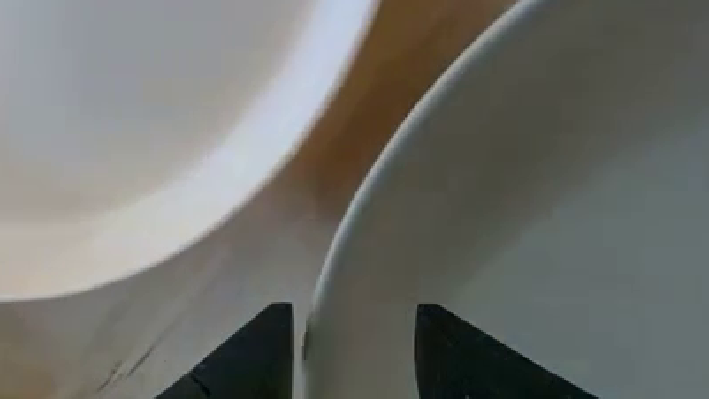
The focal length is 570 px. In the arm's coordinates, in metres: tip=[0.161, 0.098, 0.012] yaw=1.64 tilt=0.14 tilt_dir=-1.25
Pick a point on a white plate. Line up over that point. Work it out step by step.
White plate: at (614, 198)
Spot straight below the gripper: (364, 315)
Gap right in the picture: about 0.050 m
Gap up in the picture: about 0.021 m
Picture right, in the arm's axes = (cos(yaw), sin(yaw)) = (cos(1.64), sin(1.64)) = (-0.069, 0.998)
Picture up, in the arm's axes = (-sin(yaw), cos(yaw)) = (-0.998, -0.069)
Move = gap right * picture right + gap up * picture up = 0.050 * (-0.069, 0.998) + 0.021 * (-0.998, -0.069) = (-0.024, 0.048) m
New position = tip + move = (0.161, 0.098) + (-0.024, 0.048) = (0.137, 0.146) m
Distance to move = sqrt((-0.024)^2 + 0.048^2) = 0.054 m
Lined up to begin with (within 0.02 m)? 0.054 >= 0.02, so no
